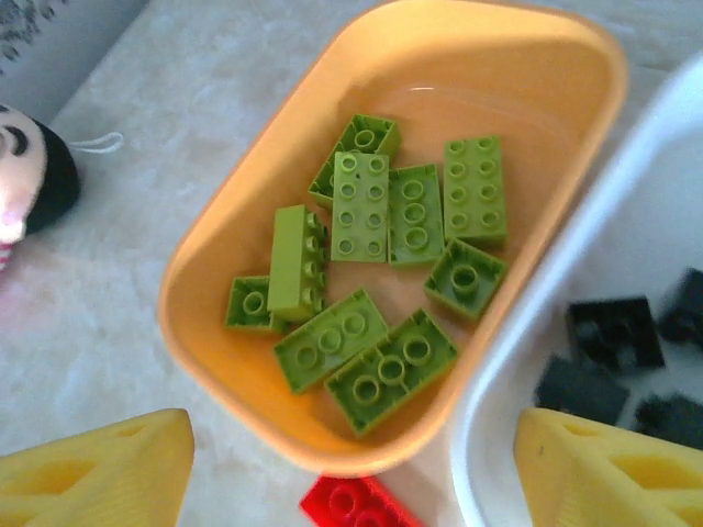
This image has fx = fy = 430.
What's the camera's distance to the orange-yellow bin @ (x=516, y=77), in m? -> The camera is 0.250 m from the orange-yellow bin @ (x=516, y=77).
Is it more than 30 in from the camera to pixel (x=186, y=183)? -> Nope
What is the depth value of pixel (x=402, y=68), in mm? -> It's 285 mm away.
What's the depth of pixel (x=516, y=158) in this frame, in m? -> I'd estimate 0.255 m.
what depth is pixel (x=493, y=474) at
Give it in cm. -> Depth: 20.1 cm.
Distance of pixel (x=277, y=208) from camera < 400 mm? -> Yep
